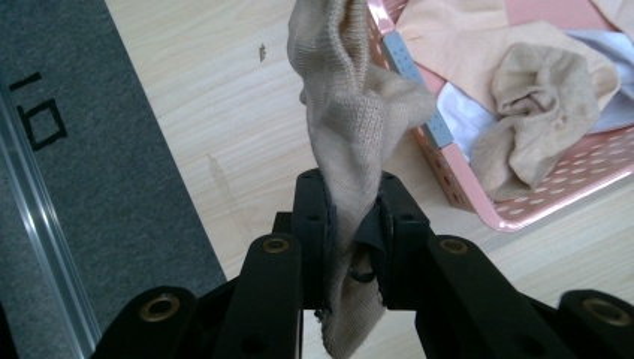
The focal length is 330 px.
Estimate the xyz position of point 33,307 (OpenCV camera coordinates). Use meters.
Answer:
(-0.822, 0.370, 0.935)

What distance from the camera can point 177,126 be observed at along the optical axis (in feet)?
0.951

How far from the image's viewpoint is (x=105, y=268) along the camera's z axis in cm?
93.3

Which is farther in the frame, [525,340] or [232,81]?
[232,81]

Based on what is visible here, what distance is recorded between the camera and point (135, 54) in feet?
0.963

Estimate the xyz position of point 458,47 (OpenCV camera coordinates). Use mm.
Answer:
(121, -114, 277)

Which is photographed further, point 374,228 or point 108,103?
point 108,103

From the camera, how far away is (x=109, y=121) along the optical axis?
93.9cm

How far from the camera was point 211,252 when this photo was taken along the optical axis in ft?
3.031

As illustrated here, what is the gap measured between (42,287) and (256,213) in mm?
1029

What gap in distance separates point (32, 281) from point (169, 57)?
1.033m

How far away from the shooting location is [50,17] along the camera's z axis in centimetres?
95.8

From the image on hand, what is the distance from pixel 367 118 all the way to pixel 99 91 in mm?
1104

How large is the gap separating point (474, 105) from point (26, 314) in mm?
1263

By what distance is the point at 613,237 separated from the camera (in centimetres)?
27.7

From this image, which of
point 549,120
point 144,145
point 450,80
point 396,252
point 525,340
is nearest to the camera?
point 525,340

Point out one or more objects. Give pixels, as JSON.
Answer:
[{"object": "beige sock", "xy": [352, 127]}]

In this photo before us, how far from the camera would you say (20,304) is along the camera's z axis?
936 mm
